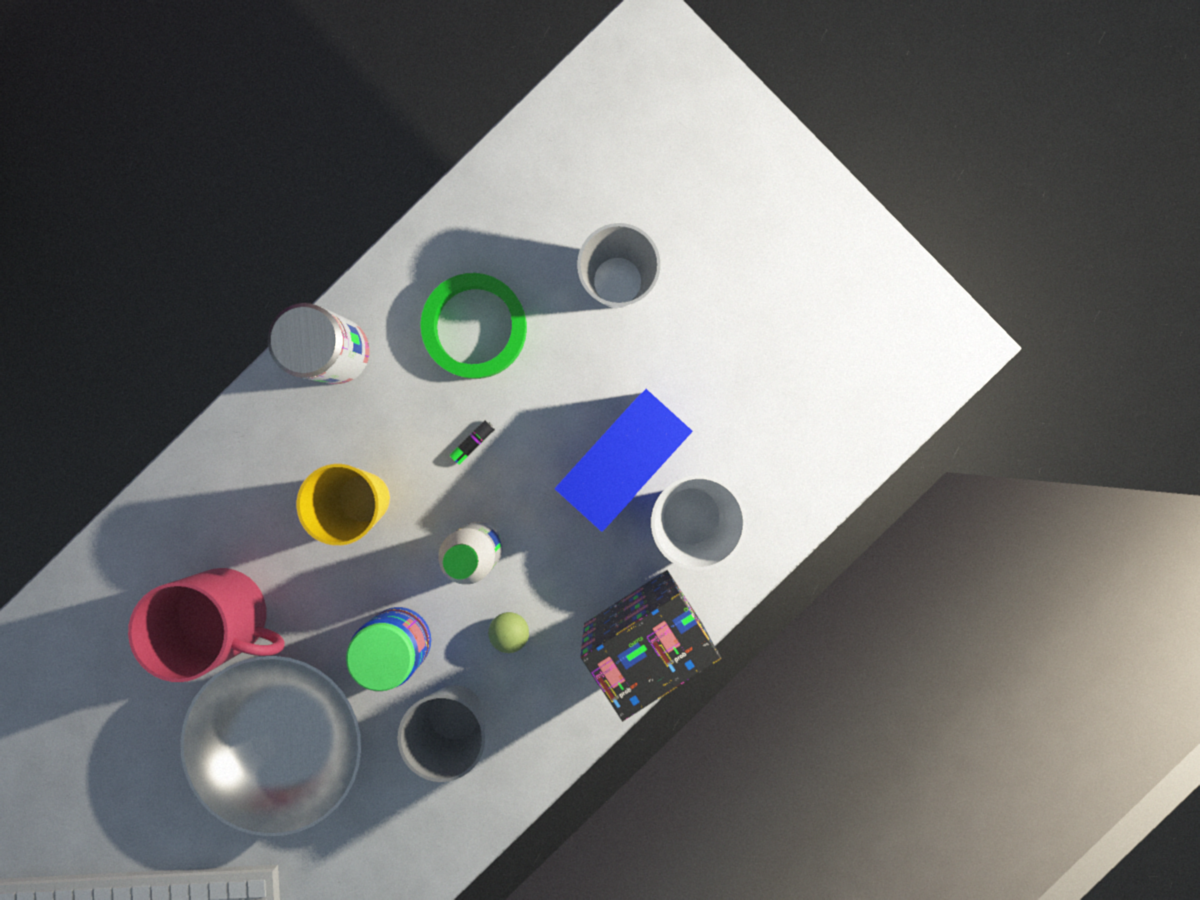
Q1. please estimate depth for the bottle at (470,553)
Tell me briefly.
A1. Depth: 37.5 inches.

Q2. Where along the depth axis is the mug at (194,625), counting from the camera? Tell me briefly.
A2. Around 42.8 inches.

Q3. Tell me the distance from the camera to the can at (317,344). Tell me briefly.
A3. Somewhere near 38.0 inches.

Q4. I'm trying to tell which is farther from the camera, the surface at (554,886) or the cup at (443,734). Tell me briefly.
A4. That's the surface at (554,886).

Q5. Is it the surface at (432,300) or the surface at (268,223) that's closer to the camera? Tell me briefly.
A5. Going with the surface at (432,300).

Q6. What's the distance between the bottle at (470,553) and the can at (317,344)? Tell me briefly.
A6. Roughly 9.0 inches in a straight line.

Q7. Quick one: depth of the surface at (421,653)? Tell me briefly.
A7. Maybe 40.4 inches.

